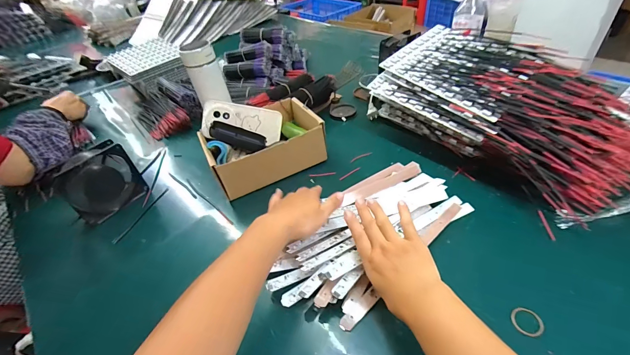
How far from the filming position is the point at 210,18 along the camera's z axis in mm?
1422

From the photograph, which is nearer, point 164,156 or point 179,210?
point 179,210

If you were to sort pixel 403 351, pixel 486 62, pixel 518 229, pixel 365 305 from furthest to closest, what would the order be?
pixel 486 62
pixel 518 229
pixel 365 305
pixel 403 351

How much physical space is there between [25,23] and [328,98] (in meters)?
2.206

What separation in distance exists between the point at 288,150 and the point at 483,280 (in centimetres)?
37.9

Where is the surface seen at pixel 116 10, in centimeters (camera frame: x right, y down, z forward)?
(-120.8, -101.9, 190.0)

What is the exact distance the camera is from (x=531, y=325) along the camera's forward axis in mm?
361

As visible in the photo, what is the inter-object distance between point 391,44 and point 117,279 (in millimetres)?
779

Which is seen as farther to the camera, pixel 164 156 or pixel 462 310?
pixel 164 156

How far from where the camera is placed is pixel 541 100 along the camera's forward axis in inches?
19.23

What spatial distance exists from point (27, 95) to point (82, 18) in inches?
52.23

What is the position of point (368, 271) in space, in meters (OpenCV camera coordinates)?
(0.068, 0.118, 0.375)

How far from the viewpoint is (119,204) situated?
619mm

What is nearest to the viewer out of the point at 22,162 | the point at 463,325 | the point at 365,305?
the point at 463,325

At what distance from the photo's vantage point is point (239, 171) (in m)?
0.553

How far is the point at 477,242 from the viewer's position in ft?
1.512

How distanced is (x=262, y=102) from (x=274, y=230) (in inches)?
17.58

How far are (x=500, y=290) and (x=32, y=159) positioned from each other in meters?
0.922

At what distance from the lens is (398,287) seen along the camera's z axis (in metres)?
0.323

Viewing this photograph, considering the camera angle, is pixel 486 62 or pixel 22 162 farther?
pixel 22 162

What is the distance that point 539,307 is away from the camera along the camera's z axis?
37.4 centimetres

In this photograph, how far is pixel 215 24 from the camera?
142.0 centimetres

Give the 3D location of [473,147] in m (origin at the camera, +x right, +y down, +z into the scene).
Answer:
(0.305, -0.058, 0.569)
